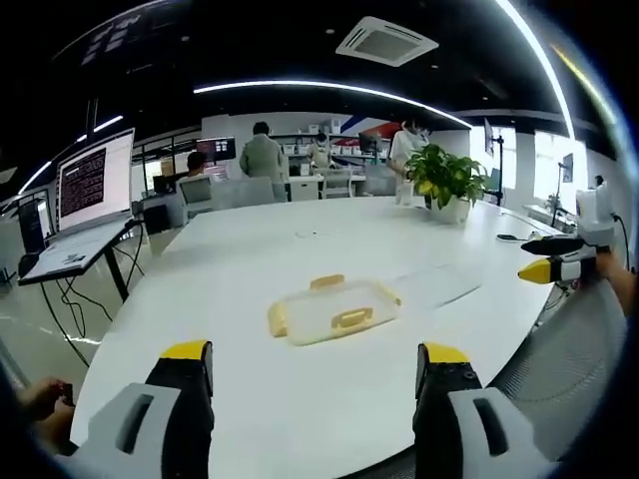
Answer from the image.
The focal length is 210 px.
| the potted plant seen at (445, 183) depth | 69.7 centimetres |
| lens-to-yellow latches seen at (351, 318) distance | 26.2 centimetres |
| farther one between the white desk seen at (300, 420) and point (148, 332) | point (148, 332) |
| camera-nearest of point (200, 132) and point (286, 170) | point (286, 170) |
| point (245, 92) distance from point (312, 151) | 244.4 centimetres |
